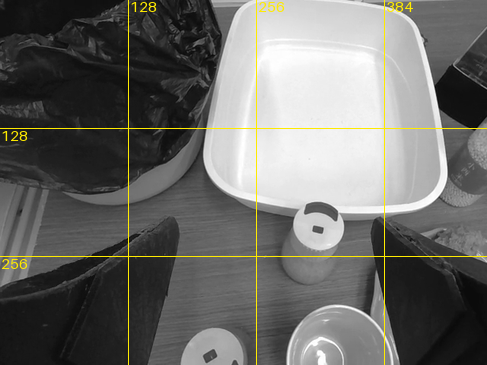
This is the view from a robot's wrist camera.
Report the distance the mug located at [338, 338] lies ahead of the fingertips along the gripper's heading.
9 mm.
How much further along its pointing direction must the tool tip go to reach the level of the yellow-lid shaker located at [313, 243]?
63 mm.
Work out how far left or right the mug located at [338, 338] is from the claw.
55 mm right.
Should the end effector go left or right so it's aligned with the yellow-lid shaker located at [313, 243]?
Right.
